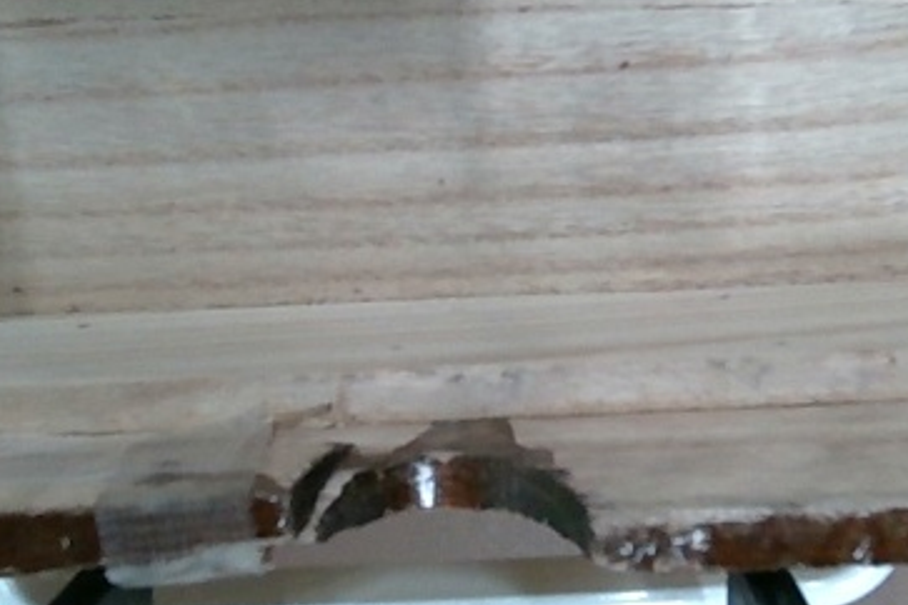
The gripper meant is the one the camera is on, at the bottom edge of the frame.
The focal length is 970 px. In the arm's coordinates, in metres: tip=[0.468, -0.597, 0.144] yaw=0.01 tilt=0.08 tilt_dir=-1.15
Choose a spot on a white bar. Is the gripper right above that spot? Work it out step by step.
White bar: pixel (504, 596)
Going straight down, the gripper lands at: (443, 571)
Error right in the picture ≈ 0.010 m
Error up in the picture ≈ -0.003 m
Picture right, in the arm's axes = (cos(yaw), sin(yaw)) = (cos(0.01), sin(0.01)) = (1.000, 0.010)
Picture up, in the arm's axes = (-sin(yaw), cos(yaw)) = (-0.010, 1.000)
Move = error right × picture right + error up × picture up = 0.010 × (1.000, 0.010) + (-0.003) × (-0.010, 1.000) = (0.010, -0.003) m
Target = tip + move = (0.468, -0.597) + (0.010, -0.003) = (0.478, -0.600) m
Distance to move = √(0.010² + (-0.003)²) = 0.010 m
Lined up (within 0.02 m)? 0.010 < 0.02, so yes
